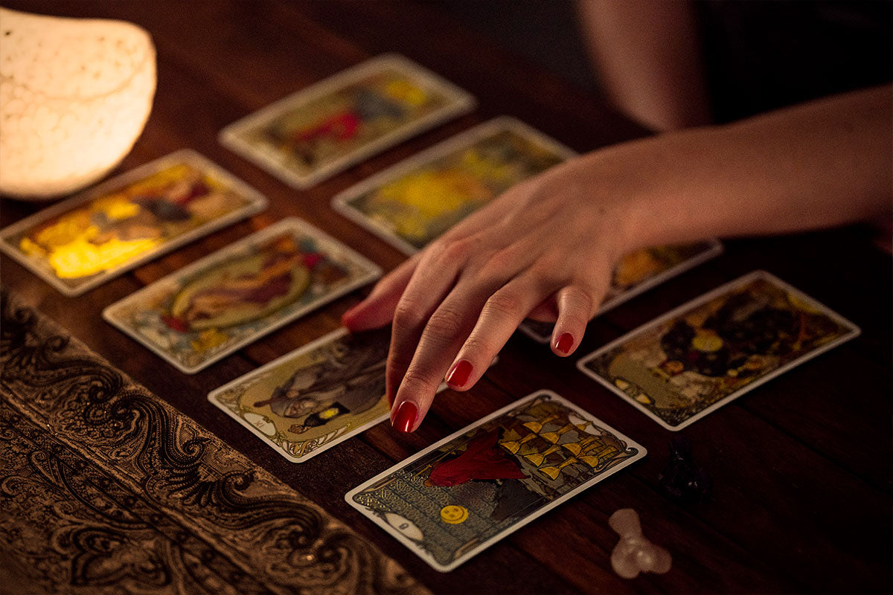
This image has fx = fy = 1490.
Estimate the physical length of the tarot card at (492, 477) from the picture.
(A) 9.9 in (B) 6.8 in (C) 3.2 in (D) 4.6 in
D
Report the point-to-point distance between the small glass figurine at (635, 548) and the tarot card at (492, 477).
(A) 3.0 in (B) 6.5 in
A
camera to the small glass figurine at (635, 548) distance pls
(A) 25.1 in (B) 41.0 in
A
